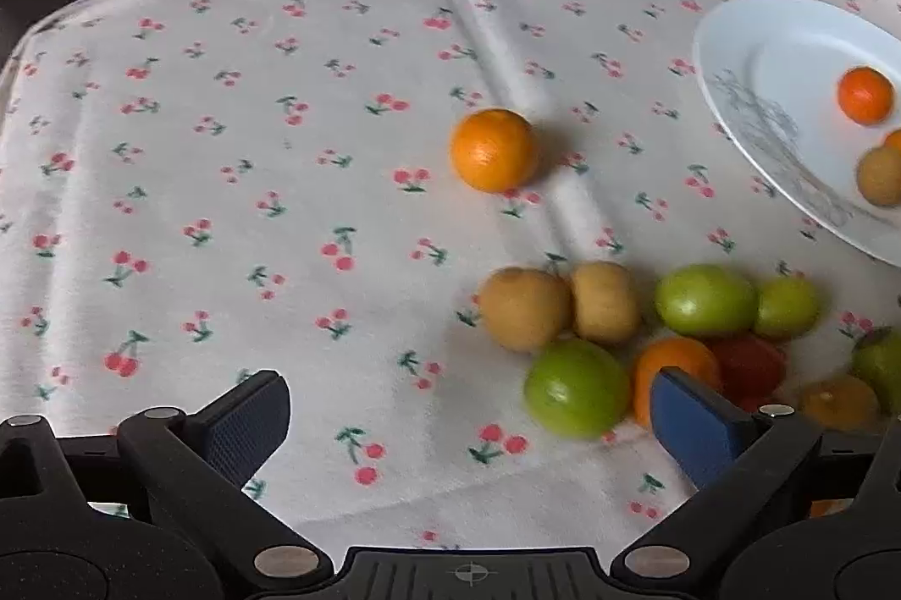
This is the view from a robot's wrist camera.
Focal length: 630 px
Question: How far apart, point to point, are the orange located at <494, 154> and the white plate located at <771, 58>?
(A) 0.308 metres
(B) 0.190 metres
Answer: B

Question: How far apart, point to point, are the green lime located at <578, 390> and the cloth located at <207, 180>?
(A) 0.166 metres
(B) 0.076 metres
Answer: A

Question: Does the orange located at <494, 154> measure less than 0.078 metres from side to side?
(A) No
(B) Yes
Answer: B

